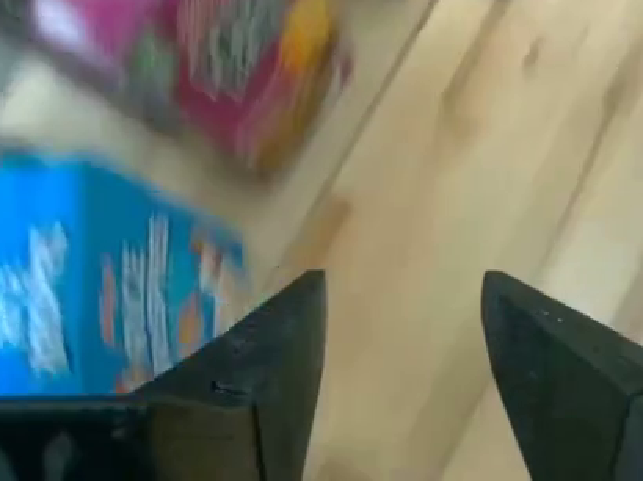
- the pink box near (214, 25) sideways correction: 2.2 inches left
- tool tip to the pink box near (214, 25) along axis: 2.7 inches
- Own-frame vertical fingertip shift toward the pink box near (214, 25): Up
